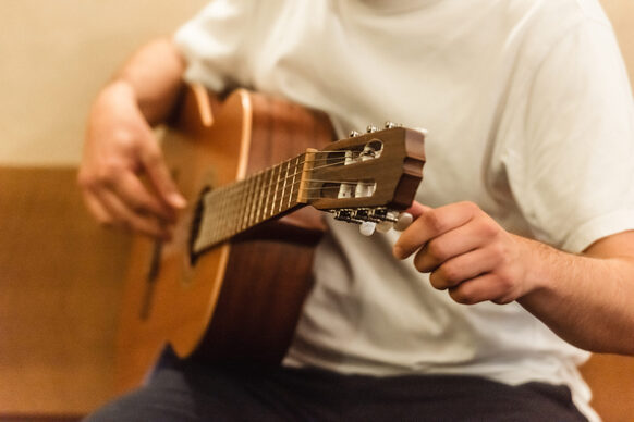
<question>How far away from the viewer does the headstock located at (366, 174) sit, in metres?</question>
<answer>1.291 metres.</answer>
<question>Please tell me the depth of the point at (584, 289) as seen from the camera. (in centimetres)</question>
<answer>141.8 centimetres.</answer>
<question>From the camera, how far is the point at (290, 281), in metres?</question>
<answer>1.795 metres.</answer>
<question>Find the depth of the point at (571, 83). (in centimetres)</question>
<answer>159.4 centimetres.</answer>
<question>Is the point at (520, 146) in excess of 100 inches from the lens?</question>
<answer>No.</answer>
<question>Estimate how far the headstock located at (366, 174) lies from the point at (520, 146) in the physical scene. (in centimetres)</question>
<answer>46.6 centimetres.</answer>
